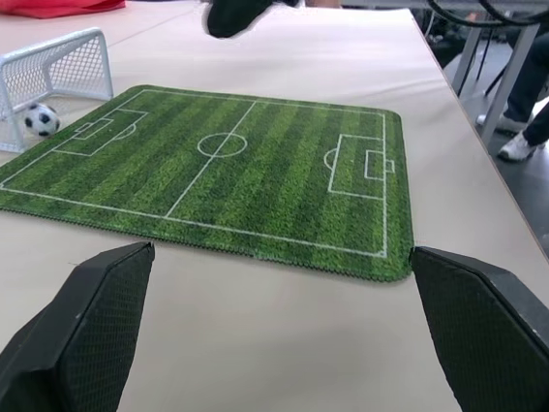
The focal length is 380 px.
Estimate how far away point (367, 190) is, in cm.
21.4
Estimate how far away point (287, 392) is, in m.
0.12
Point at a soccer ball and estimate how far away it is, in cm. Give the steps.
Pixel: (41, 120)
Endpoints: (30, 131), (52, 109)
Apparent size = √((52 − 30)² + (131 − 109)²) = 31 px
True size ≈ 2.2 cm
Depth = focal length × true size ÷ apparent size = 380 × 2.2 ÷ 31 = 27.0 cm
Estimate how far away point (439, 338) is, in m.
0.09
